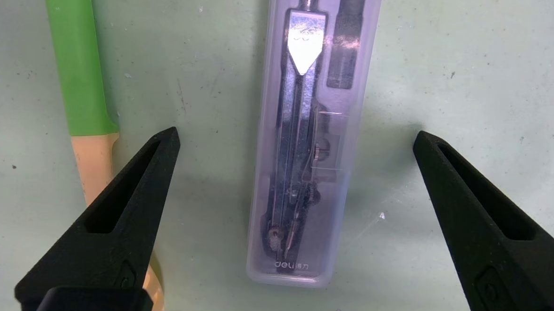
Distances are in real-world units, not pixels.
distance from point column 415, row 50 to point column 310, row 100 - 40 mm
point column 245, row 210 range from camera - 127 mm
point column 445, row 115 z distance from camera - 115 mm
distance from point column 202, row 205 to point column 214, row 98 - 44 mm
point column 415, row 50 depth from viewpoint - 107 mm
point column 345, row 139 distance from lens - 118 mm
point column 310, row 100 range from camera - 113 mm
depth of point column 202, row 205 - 126 mm
